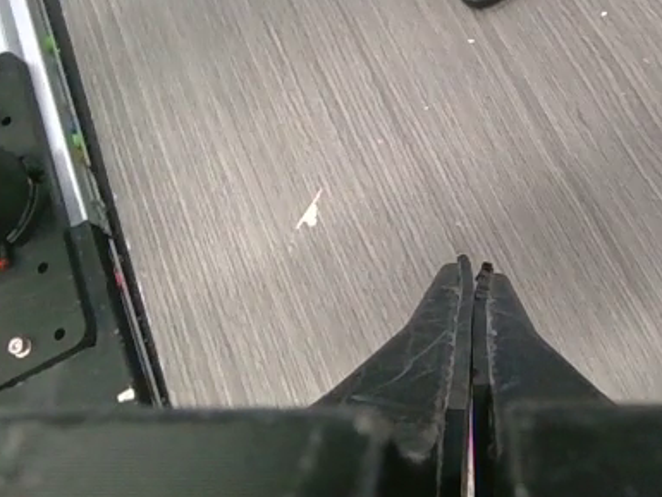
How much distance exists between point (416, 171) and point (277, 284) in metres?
0.092

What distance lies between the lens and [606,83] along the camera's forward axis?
1.178 ft

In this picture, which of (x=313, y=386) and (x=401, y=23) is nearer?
(x=313, y=386)

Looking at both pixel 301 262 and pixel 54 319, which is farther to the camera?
pixel 54 319

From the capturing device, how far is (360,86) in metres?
0.411

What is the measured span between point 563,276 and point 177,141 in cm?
23.1

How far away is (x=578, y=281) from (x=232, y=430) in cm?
32.6

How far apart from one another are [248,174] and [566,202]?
0.569 feet

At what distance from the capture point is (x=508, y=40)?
15.21 inches

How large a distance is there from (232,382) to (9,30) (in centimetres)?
28.2

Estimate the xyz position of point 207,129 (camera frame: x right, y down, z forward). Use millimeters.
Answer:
(-67, -68, 439)

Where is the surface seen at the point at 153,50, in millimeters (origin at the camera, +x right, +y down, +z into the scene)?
(-103, -119, 469)

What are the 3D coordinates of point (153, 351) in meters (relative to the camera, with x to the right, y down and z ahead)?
(-0.087, 0.052, 0.412)

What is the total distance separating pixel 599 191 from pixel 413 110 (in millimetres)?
109

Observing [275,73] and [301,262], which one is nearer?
[301,262]

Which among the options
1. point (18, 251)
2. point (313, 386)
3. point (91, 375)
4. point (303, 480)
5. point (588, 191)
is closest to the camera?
point (303, 480)

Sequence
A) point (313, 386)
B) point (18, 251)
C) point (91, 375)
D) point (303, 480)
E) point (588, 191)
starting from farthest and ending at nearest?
point (18, 251) > point (91, 375) > point (313, 386) > point (588, 191) > point (303, 480)

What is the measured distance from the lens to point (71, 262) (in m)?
0.429

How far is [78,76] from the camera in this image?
0.485m

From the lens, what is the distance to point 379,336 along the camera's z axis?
0.368m

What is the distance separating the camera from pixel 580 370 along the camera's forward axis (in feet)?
1.074

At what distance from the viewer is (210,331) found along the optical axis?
0.402m

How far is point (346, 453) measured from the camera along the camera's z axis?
1.41 inches
